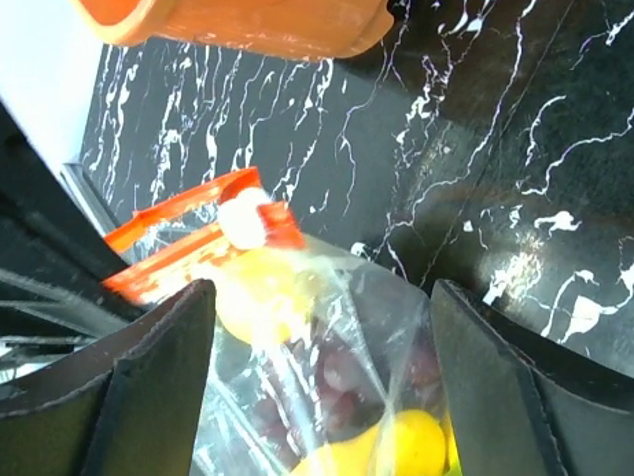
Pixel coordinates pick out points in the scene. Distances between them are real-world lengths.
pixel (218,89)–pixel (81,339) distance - 36.3 centimeters.
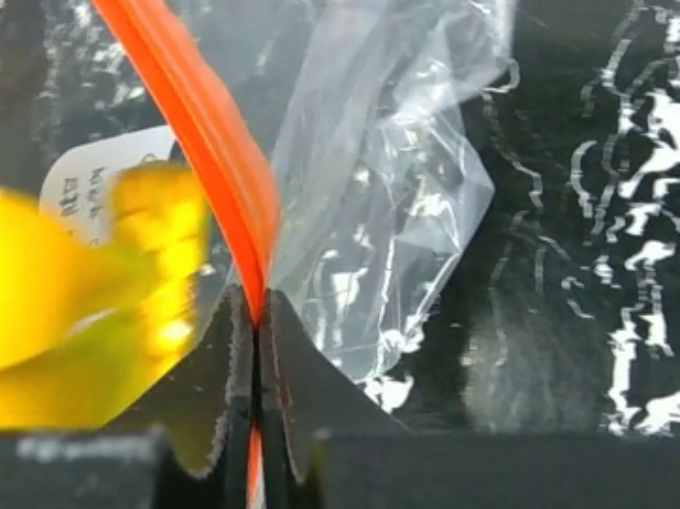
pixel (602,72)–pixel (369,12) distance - 12.9 centimeters.
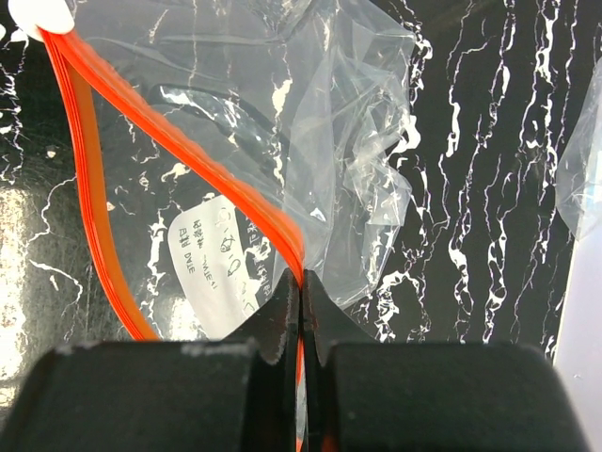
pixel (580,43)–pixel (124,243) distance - 50.8 centimeters.
